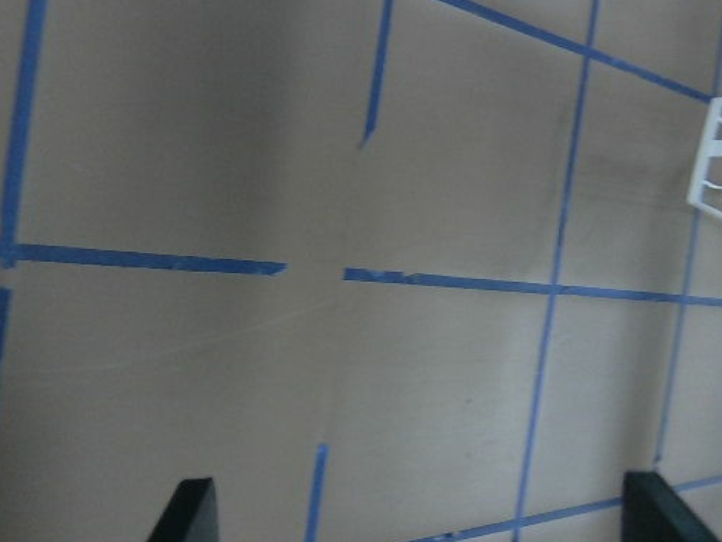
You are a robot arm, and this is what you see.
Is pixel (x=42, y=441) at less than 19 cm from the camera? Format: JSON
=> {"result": false}
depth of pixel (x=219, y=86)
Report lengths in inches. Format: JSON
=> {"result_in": 18.0}
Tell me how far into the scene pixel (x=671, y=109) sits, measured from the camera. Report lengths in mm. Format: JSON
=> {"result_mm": 744}
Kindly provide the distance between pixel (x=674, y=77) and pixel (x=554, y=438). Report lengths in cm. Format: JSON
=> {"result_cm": 42.5}
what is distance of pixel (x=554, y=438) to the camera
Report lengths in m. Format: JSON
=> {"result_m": 0.700}
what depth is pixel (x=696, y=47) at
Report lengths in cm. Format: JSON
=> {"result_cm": 76.1}
